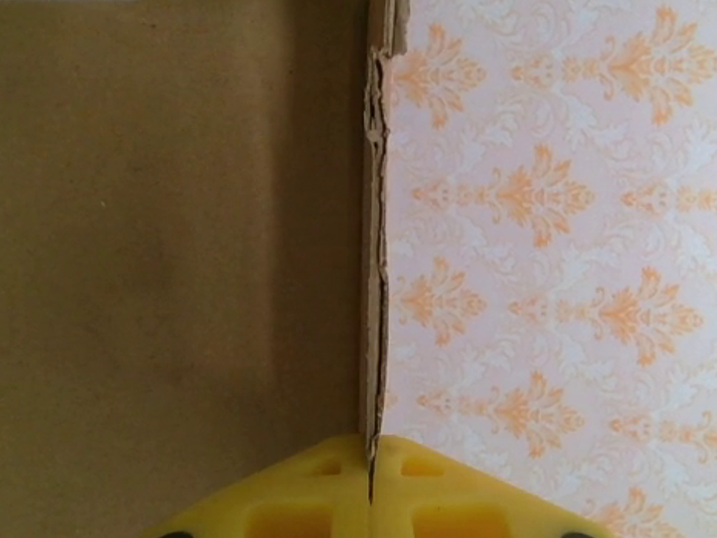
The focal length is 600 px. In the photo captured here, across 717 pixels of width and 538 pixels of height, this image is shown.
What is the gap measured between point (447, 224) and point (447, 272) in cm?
3.1

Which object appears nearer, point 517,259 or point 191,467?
point 191,467

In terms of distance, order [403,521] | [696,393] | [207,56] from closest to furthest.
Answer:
1. [403,521]
2. [207,56]
3. [696,393]

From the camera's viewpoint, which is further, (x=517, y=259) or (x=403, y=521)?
(x=517, y=259)

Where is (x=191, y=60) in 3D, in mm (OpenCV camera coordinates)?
(-33, -41, 119)

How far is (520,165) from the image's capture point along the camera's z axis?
1.157 feet

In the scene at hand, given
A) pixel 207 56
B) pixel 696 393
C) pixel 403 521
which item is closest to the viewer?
pixel 403 521

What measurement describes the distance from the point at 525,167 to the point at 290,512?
0.31 metres

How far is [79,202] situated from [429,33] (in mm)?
277

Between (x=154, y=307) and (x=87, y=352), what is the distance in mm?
18

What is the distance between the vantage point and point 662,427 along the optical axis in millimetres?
363

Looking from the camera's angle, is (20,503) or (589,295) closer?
(20,503)

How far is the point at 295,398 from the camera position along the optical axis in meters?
0.13

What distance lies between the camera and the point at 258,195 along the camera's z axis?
0.12 metres

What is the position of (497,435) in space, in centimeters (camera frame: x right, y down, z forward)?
(9.2, 11.0, 40.3)

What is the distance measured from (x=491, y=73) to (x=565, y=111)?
0.158 ft

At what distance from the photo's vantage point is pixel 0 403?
0.13 metres

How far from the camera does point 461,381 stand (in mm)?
401

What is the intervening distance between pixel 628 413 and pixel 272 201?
32.2cm

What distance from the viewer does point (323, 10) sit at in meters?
0.12

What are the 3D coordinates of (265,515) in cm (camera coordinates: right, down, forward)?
(-1.1, 2.9, 7.3)

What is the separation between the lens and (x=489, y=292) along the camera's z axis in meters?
0.38

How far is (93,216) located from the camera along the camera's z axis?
12.6cm
